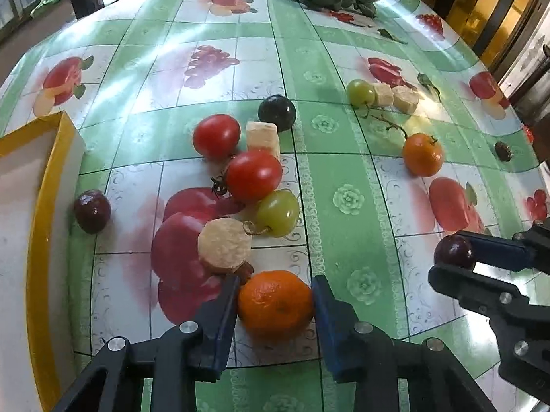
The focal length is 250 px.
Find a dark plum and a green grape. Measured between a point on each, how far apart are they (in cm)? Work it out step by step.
Dark plum: pixel (92, 211), depth ≈ 12.3 cm
Green grape: pixel (278, 212), depth ≈ 13.3 cm
Offset in the image plane ≈ 11.7 cm
Depth offset = 13.3 − 12.3 = 1.0 cm
Straight-line distance = √(offset in the image plane² + depth offset²) = √(11.7² + 1.0²) = 11.7 cm
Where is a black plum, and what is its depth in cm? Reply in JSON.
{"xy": [276, 112], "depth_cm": 16.2}
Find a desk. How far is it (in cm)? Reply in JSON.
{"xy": [340, 199], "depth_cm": 16.1}
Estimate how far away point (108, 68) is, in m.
0.195
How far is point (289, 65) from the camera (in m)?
0.217
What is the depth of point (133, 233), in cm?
14.0
